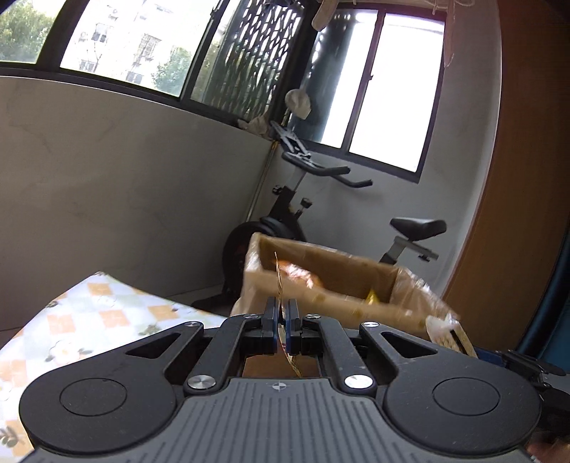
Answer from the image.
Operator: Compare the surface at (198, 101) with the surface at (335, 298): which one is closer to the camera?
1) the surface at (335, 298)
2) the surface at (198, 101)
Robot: 1)
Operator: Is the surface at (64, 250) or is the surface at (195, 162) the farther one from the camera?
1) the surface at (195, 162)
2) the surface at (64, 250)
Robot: 1)
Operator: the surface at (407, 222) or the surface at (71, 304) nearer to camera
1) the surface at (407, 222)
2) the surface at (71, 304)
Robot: 2)
